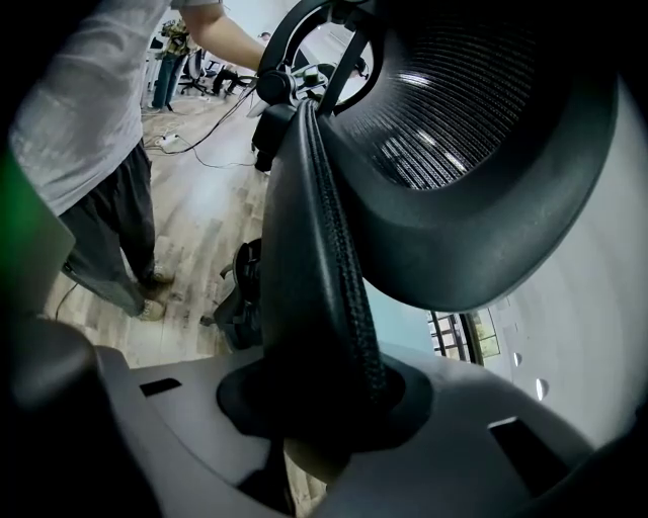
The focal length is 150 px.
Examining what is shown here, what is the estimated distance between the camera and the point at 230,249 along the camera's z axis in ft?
3.568

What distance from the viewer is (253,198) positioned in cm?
147.1

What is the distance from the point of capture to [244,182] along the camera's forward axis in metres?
1.476

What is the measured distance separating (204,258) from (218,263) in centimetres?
10.8

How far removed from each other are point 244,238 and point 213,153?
3.991ft

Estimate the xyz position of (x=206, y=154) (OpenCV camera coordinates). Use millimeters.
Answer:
(-1349, -1188, 1246)

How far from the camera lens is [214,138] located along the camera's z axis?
4.575 feet

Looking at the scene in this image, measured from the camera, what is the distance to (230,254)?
106.9 centimetres

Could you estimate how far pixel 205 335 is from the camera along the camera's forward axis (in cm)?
73.0

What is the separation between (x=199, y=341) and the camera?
2.280ft

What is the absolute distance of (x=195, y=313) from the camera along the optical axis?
29.47 inches

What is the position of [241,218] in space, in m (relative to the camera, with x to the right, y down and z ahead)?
(-0.783, -0.388, 1.279)

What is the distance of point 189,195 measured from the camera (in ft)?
3.293

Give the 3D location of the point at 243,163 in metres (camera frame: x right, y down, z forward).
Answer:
(-1.024, -1.196, 1.571)
